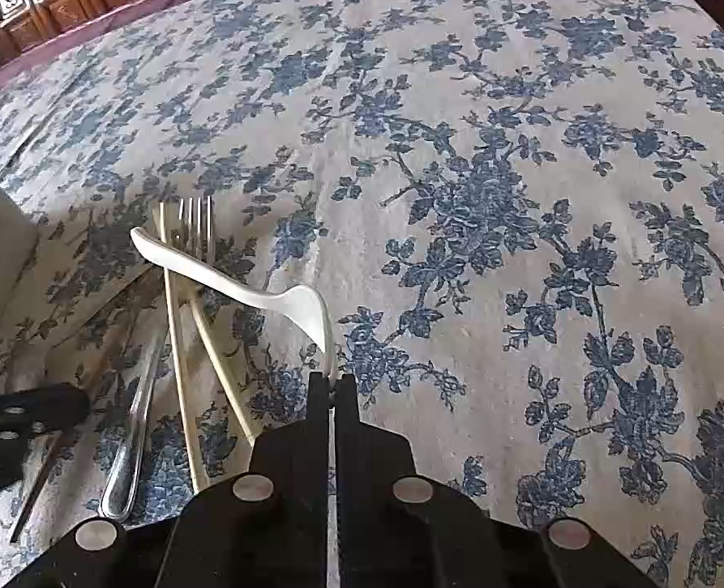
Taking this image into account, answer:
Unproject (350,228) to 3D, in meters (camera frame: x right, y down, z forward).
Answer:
(-0.006, -0.033, 0.254)

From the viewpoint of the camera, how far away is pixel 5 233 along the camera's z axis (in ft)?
0.973

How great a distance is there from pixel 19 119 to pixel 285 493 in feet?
2.225

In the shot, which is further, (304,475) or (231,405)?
(231,405)

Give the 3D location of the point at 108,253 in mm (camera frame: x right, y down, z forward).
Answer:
(-165, -25, 296)

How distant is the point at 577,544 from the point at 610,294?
155 millimetres

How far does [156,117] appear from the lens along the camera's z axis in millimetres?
385

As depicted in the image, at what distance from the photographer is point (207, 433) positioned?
0.678 feet

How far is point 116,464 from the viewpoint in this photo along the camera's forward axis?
20.5 centimetres

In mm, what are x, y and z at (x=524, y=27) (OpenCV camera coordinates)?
(128, -202, 330)

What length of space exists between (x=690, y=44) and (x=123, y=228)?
17.08 inches

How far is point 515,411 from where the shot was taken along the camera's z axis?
0.595 feet

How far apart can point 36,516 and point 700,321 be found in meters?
0.325

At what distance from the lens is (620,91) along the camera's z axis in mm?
266

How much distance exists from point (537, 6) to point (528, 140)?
0.597ft

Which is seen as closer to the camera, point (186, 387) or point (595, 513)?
point (595, 513)

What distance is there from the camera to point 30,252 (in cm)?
32.4

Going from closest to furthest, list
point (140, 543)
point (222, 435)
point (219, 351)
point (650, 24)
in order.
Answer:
point (140, 543) < point (222, 435) < point (219, 351) < point (650, 24)

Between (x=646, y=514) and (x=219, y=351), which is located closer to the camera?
(x=646, y=514)

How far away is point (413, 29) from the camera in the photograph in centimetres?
36.2

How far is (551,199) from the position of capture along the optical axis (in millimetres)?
233

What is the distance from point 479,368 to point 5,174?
0.516 m

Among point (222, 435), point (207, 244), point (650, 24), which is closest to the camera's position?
point (222, 435)
